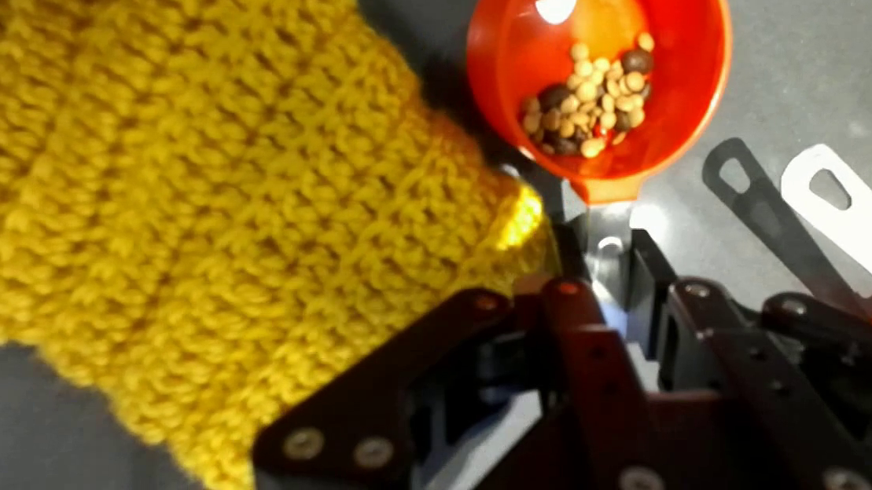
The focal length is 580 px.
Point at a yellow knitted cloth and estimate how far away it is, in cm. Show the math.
Location: (191, 160)
Edges: (33, 345), (380, 35)
Apparent span = √((380 − 33)² + (345 − 35)²) = 465 px
Real span ≈ 11.3 cm
Depth = focal length × real span / apparent span = 580 × 11.3 / 465 = 14.1 cm
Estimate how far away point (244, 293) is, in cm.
13.3
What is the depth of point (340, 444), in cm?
8.2
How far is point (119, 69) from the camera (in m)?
0.129
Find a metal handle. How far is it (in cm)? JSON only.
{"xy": [609, 235], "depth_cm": 15.3}
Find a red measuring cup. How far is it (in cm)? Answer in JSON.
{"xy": [694, 35], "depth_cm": 14.8}
